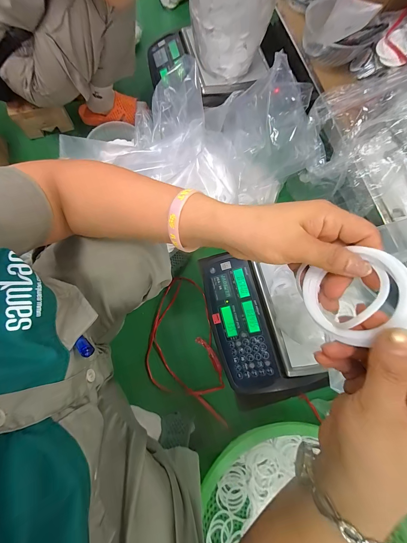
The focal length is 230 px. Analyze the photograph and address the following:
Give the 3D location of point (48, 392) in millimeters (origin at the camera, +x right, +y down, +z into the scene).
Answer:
(-150, 114, 207)

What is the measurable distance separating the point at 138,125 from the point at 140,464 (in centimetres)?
71.5

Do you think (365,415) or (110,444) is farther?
(110,444)

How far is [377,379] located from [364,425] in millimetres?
28

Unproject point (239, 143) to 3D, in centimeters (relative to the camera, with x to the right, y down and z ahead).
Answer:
(9.4, -36.0, 63.2)

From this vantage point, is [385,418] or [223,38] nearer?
[385,418]

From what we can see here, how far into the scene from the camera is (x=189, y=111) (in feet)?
1.622

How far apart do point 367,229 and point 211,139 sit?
23.21 inches

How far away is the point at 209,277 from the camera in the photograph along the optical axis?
0.626 meters

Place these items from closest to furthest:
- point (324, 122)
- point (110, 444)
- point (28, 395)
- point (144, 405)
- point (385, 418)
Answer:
point (385, 418) → point (28, 395) → point (110, 444) → point (144, 405) → point (324, 122)

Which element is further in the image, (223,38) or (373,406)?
(223,38)

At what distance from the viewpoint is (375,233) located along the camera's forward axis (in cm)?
17.2

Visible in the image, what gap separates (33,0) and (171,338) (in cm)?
97.2

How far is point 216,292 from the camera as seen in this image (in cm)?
61.4

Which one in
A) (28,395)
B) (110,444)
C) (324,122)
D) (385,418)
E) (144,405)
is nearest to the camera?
(385,418)

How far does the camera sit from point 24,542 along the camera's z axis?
0.478 ft

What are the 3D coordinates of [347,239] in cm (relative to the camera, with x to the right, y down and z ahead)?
(10.7, -2.5, 18.1)

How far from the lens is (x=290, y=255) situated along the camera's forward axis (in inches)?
6.93

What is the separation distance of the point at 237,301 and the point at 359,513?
454 millimetres

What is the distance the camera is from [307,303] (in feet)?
0.667

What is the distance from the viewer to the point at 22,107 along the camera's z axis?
67.4 centimetres

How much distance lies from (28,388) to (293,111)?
0.715 m

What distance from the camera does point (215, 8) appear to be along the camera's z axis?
55.9cm
